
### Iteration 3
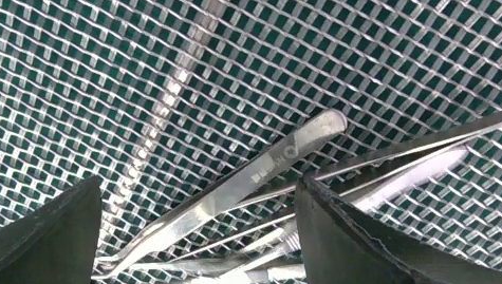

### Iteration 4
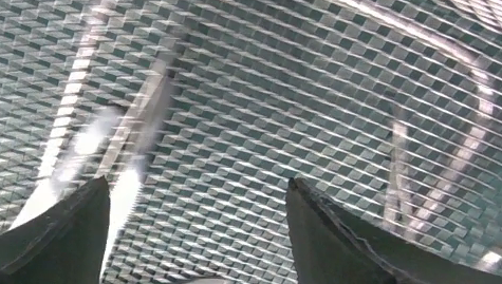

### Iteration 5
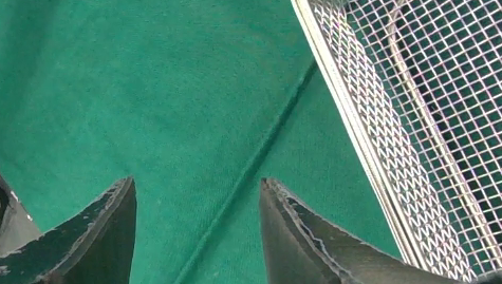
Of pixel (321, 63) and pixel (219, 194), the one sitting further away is pixel (219, 194).
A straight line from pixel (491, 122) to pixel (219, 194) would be 15.7 centimeters long.
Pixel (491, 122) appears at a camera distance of 21.8 centimeters.
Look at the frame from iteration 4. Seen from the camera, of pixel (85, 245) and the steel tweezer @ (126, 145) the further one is the steel tweezer @ (126, 145).
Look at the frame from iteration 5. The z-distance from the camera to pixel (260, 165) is 28.1 centimeters.
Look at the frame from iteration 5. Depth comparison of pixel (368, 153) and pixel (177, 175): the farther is pixel (177, 175).
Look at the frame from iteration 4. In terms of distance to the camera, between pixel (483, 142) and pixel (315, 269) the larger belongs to pixel (483, 142).
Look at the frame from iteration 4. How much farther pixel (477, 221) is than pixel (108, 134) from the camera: 2.8 centimeters.
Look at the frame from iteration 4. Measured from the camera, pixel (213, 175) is 19.0 centimeters away.
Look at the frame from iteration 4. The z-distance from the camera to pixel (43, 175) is 18.5 centimeters.
